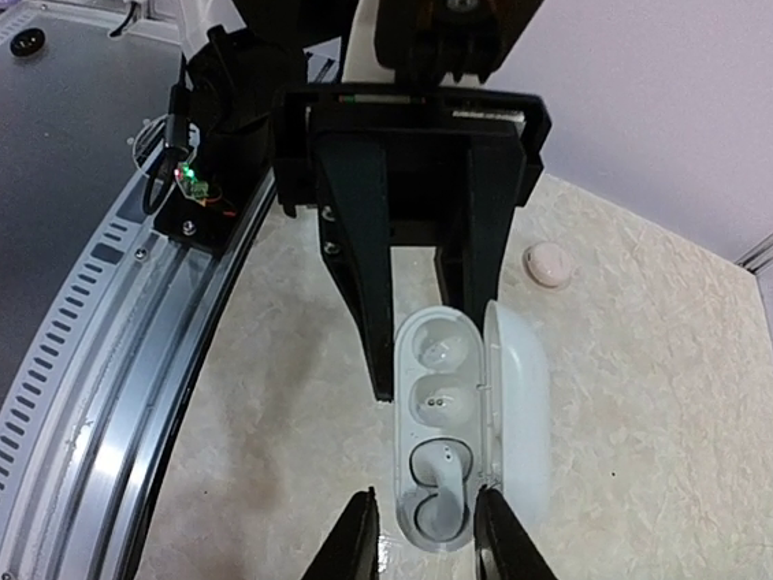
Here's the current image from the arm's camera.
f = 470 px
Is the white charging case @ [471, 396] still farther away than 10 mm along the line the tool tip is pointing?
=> Yes
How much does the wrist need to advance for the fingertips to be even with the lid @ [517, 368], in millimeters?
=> 23 mm
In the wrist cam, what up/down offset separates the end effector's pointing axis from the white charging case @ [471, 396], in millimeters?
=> 11 mm up
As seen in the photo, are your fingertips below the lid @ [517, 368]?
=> Yes
